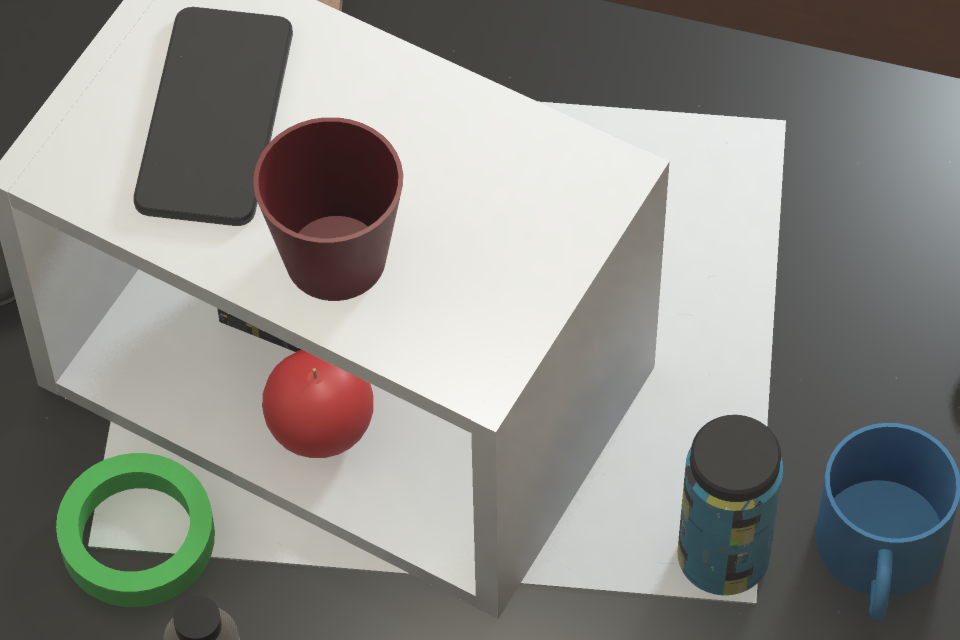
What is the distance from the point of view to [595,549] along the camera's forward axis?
2173 mm

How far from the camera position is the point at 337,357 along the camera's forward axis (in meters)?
1.956

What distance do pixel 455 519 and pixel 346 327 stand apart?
0.828ft

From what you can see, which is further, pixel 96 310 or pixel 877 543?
pixel 96 310

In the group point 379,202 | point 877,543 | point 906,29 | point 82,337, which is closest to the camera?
point 379,202

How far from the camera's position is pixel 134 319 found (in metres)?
2.250

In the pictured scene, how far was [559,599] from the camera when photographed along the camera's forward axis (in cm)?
215.7

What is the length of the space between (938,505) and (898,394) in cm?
9.9

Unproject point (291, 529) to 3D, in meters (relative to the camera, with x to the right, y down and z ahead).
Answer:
(-0.129, 0.143, 2.183)

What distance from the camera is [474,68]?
7.814ft

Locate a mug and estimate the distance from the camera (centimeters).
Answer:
(887, 511), 218.4 centimeters

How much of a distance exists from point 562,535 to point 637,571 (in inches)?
2.27

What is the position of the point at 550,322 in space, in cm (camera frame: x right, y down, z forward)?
(4.3, 0.2, 196.1)

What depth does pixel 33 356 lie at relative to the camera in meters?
2.207

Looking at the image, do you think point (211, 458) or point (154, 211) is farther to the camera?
point (211, 458)

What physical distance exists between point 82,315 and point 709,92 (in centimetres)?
50.1

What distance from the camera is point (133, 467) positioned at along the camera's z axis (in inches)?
85.91

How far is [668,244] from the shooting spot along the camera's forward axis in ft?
7.539
